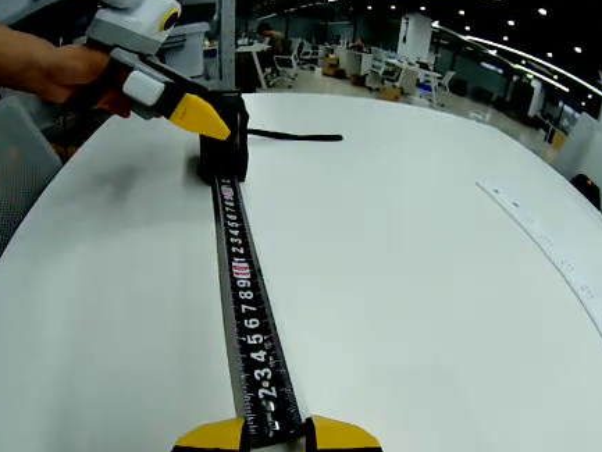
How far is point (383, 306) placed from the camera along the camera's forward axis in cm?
17.9

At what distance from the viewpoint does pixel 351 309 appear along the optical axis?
0.175 meters

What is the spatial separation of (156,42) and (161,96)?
0.096m

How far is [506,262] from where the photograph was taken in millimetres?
234

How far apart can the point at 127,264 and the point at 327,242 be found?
151mm

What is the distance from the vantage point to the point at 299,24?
486.5 centimetres

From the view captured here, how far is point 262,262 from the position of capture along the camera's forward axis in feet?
0.655

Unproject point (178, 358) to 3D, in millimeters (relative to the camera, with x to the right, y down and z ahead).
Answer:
(-65, 69, 136)

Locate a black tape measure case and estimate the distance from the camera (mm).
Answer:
(224, 153), 264 mm

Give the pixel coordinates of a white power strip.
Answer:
(555, 255)

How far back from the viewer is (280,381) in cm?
11.7

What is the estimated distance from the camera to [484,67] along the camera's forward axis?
14.009 ft

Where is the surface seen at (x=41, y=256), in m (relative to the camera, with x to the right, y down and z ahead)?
(-0.225, 0.016, 0.182)

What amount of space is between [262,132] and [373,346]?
0.321 meters

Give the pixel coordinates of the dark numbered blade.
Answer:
[250, 323]

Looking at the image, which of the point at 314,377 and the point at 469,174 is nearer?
the point at 314,377

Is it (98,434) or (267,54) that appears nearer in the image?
(98,434)

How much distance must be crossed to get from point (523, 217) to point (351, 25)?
6.178 metres

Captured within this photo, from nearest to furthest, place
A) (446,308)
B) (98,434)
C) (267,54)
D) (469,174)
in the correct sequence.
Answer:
(98,434)
(446,308)
(469,174)
(267,54)

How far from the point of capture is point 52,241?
19.8 cm
